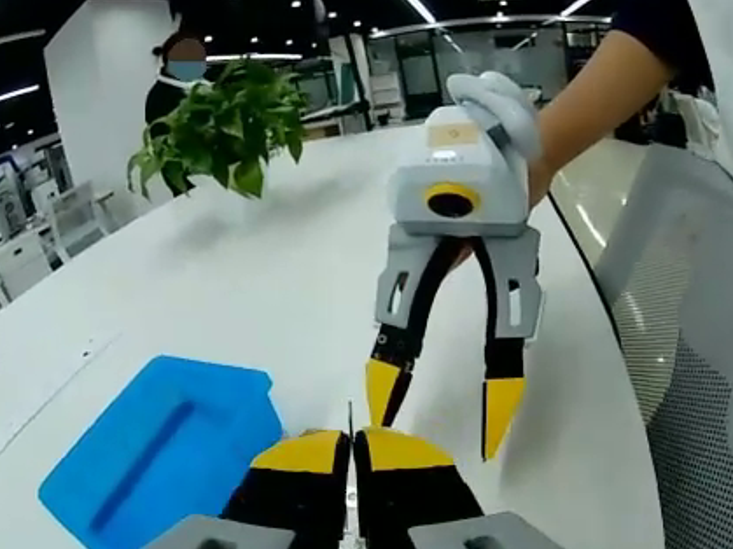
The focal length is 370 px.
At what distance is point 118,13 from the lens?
7.084 ft

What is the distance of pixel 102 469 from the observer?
0.192m

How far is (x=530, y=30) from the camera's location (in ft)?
15.081

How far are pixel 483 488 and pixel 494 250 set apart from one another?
14.2 centimetres

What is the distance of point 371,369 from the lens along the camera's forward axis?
0.210 m

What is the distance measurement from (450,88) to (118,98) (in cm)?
342.3

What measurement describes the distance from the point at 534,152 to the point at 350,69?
201.2 cm

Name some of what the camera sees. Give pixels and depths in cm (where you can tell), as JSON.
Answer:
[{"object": "potted plant", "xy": [219, 132], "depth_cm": 59.8}, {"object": "tweezers", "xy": [350, 429]}]

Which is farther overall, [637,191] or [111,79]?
[111,79]

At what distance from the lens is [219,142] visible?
608 mm

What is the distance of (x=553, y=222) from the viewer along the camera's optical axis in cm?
48.6

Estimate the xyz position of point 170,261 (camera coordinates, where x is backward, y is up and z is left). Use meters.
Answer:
(-0.621, 0.023, 0.365)

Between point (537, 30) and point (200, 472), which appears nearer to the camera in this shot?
point (200, 472)

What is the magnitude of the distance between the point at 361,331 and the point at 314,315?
0.064 meters

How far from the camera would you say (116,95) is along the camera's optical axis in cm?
238.0

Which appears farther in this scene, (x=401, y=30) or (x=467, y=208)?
(x=401, y=30)

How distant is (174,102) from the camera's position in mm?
1339

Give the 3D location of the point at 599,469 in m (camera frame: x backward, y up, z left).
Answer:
(-0.172, -0.122, -0.146)
